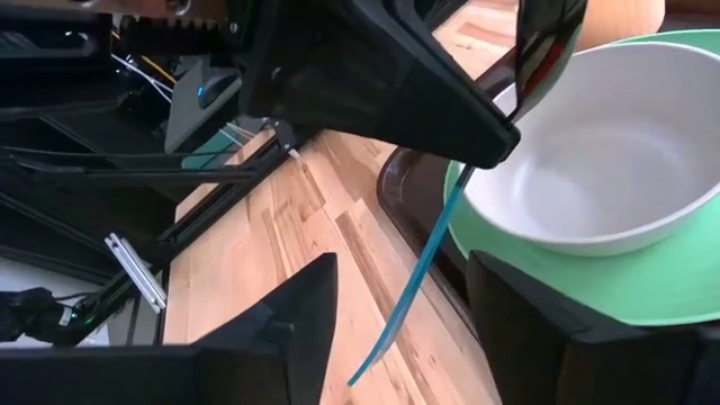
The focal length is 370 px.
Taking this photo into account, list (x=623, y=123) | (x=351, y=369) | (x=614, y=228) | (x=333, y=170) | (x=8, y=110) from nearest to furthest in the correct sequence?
1. (x=8, y=110)
2. (x=614, y=228)
3. (x=623, y=123)
4. (x=351, y=369)
5. (x=333, y=170)

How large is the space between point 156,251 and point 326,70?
0.66 m

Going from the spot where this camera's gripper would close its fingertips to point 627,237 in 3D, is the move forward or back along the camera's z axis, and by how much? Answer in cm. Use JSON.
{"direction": "forward", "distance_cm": 8.1}

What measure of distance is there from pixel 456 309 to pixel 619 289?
107 mm

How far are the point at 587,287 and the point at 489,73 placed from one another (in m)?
0.27

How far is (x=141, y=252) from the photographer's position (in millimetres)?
638

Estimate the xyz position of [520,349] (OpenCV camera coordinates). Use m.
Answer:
(0.032, 0.030, 0.074)

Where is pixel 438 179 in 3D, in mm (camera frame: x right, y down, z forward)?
(80, -26, 398)

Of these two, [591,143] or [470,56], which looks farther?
[470,56]

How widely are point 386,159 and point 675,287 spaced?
32.6 centimetres

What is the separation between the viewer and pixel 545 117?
1.013 feet

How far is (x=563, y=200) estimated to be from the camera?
11.44 inches

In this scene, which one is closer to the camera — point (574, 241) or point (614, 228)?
point (574, 241)

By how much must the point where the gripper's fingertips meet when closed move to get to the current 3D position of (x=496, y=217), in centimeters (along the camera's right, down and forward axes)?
(8.1, -0.8, 14.4)

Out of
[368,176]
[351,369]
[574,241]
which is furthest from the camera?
[368,176]

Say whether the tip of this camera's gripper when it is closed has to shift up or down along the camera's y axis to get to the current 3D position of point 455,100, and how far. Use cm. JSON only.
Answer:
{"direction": "up", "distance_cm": 4.7}

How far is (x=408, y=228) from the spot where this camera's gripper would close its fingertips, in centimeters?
25.4

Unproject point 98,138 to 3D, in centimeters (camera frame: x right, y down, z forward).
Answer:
(-183.7, -44.3, 248.4)

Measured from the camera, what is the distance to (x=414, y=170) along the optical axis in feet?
1.40

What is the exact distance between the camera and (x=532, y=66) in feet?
0.32

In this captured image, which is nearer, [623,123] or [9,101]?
[9,101]

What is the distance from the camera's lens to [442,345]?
11.53 inches

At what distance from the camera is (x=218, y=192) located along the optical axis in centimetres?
67.8

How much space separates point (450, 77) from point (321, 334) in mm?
77

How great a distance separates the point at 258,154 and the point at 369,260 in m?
0.38

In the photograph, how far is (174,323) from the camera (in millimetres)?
539

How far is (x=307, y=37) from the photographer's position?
107mm
